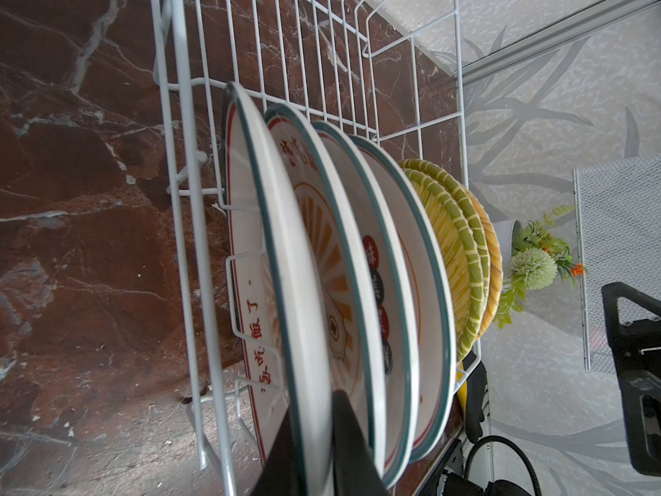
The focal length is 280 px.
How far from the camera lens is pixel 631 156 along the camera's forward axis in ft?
1.797

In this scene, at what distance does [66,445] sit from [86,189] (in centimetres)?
14.5

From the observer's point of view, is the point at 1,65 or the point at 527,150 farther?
the point at 527,150

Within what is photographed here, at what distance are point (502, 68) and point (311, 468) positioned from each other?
0.842 metres

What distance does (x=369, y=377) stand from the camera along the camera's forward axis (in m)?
0.080

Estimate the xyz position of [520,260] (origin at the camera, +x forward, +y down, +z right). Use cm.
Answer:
(47.0, 1.9, 31.1)

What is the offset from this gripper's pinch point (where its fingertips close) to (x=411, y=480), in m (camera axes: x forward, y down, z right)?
(0.355, 0.296, 0.132)

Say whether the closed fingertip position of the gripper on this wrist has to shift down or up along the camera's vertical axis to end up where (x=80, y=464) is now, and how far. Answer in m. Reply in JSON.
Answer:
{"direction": "down", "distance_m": 0.073}

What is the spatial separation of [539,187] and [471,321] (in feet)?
1.970

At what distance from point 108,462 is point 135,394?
0.039 meters

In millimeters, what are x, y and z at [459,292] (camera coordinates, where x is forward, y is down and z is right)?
(205, 30, 92)

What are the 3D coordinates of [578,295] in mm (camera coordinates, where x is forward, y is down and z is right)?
(612, 94, 525)

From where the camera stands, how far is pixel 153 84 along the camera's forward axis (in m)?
0.199

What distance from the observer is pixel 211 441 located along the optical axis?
22.0 cm

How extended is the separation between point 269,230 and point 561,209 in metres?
0.566

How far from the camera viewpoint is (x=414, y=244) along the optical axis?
0.394 ft

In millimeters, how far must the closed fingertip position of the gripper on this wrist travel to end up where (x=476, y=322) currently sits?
147

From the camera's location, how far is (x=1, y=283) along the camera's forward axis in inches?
5.62

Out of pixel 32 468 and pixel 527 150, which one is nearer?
pixel 32 468

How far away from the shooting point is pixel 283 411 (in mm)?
165

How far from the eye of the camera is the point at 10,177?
14.6 cm

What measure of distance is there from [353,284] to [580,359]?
78.0 centimetres

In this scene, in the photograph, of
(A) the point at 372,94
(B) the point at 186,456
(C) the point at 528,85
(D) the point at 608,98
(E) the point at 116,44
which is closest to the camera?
(E) the point at 116,44

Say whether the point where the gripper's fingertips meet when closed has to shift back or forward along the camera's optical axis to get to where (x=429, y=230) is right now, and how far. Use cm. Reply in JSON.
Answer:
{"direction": "forward", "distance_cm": 2.2}

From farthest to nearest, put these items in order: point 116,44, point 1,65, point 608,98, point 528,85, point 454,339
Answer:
point 528,85 > point 608,98 > point 116,44 > point 1,65 > point 454,339

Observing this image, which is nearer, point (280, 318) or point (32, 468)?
point (280, 318)

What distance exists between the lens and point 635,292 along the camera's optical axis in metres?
0.273
